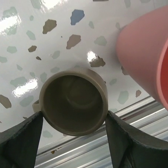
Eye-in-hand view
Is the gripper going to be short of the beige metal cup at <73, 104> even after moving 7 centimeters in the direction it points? no
